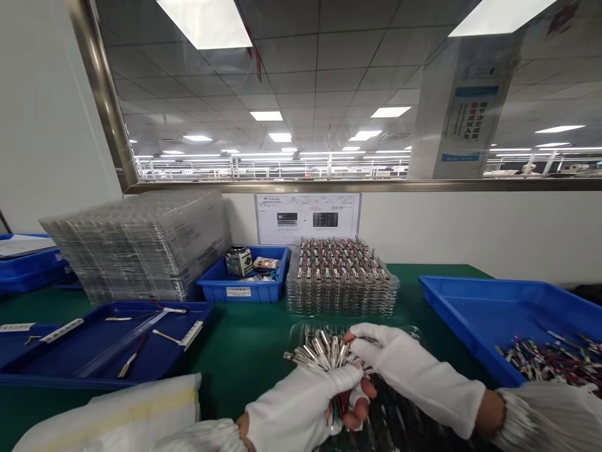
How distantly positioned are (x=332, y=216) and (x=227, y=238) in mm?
326

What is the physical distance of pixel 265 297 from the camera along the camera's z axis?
1.407 ft

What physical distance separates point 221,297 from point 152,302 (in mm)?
127

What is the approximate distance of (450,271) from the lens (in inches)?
23.28

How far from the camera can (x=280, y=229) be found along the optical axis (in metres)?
0.621

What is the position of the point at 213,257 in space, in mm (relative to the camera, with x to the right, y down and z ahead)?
(-228, 109, 509)

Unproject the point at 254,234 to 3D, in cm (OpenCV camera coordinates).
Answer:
(-15.1, 3.7, 63.3)

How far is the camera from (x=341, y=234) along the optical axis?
61.6 cm

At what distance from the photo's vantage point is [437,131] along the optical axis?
2.239 metres

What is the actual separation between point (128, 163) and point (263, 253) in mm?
547

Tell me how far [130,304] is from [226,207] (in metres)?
0.357

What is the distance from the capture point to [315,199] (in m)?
0.582

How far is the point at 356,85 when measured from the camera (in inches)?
104.11

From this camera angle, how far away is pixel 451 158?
95.69 inches

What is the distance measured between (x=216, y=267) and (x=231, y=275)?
0.188 ft

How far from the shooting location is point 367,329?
0.244 meters

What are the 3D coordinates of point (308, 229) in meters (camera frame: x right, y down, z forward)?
(0.023, 0.012, 0.616)
